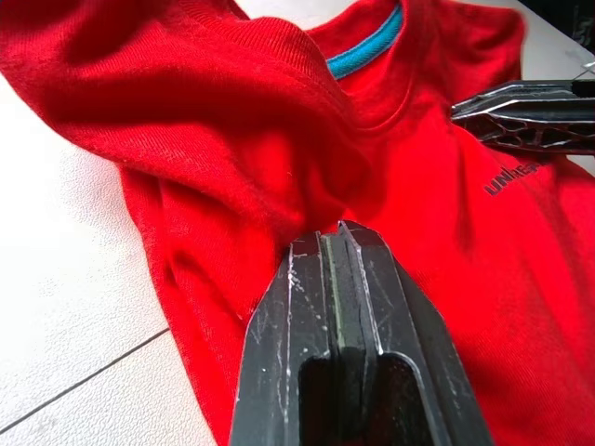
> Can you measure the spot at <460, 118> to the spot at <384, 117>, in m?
0.043
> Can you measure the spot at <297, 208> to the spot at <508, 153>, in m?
0.119
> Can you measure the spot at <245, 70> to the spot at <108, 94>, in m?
0.032
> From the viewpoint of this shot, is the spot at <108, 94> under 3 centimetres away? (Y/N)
N
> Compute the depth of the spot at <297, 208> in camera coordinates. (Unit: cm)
9.4
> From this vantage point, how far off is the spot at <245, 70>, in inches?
3.5
